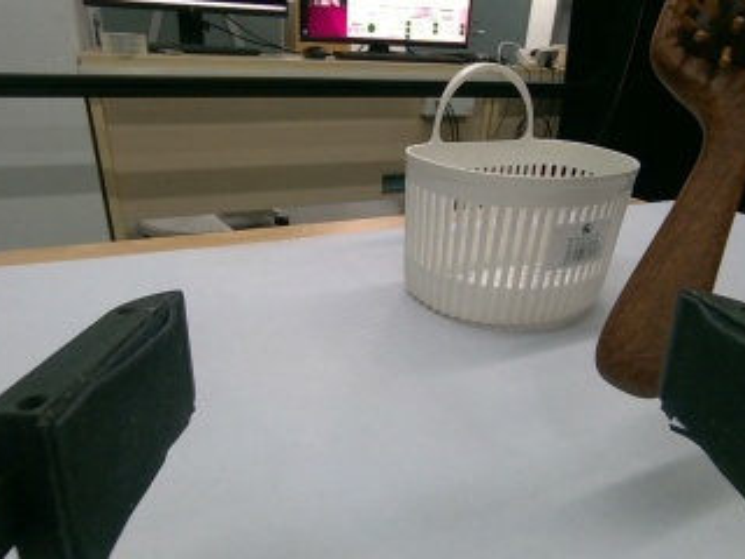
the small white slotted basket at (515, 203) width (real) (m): 0.139
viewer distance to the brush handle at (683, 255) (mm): 180
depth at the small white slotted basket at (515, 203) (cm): 29.0
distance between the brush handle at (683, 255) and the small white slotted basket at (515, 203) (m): 0.119
